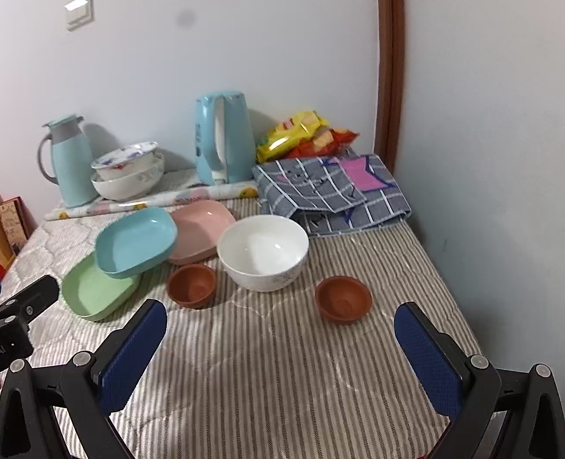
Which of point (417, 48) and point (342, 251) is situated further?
point (417, 48)

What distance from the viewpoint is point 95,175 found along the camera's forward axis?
1.765 feet

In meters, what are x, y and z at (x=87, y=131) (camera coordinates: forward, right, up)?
(0.578, -0.555, 0.277)

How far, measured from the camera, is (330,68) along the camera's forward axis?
591mm

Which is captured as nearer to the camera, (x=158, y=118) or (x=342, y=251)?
(x=342, y=251)

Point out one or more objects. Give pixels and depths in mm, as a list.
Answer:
- pink plate [202,229]: 476 mm
- white bowl [263,251]: 400 mm
- green plate [99,290]: 354 mm
- blue plate [136,241]: 399 mm

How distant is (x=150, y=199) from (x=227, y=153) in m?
0.19

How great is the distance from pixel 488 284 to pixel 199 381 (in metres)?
0.49

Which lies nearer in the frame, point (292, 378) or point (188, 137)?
point (292, 378)

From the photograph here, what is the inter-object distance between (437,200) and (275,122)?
0.45m

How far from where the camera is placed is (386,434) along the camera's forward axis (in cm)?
20.2

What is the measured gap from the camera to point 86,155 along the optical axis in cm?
54.2

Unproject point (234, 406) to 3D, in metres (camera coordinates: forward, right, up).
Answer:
(0.239, -0.051, -0.190)

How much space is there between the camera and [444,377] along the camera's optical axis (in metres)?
0.06

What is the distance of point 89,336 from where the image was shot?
0.952ft

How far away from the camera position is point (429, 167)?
541 mm

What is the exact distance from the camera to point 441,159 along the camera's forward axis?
19.22 inches

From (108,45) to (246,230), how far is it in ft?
2.03
